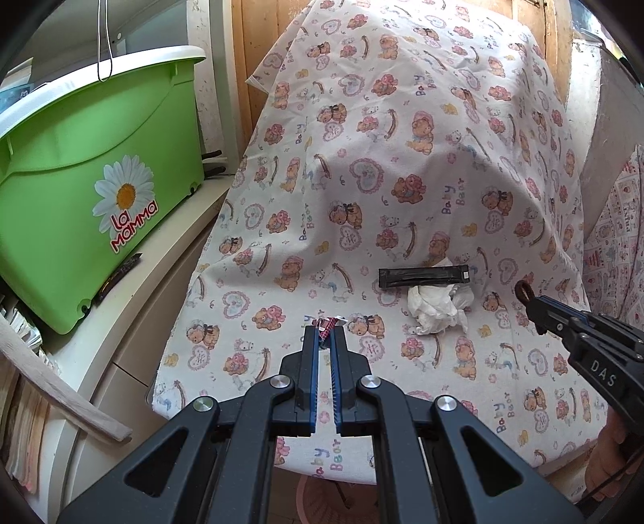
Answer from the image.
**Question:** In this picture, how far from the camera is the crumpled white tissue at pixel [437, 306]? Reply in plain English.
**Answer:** The estimated depth of the crumpled white tissue at pixel [437, 306] from the camera is 22.1 centimeters.

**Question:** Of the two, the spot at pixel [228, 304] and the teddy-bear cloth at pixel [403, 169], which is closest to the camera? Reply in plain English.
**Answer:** In the comparison between the spot at pixel [228, 304] and the teddy-bear cloth at pixel [403, 169], the closer to the camera is the teddy-bear cloth at pixel [403, 169].

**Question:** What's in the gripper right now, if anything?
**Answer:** A small shiny red and silver piece looks to be at the tips of the jaws.

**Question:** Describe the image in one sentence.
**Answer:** A black two-jaw gripper reaches over a surface draped in white teddy-bear-print cloth, with a crumpled white tissue and a slim black item on it, and a green tub with a daisy on a cabinet to the left.

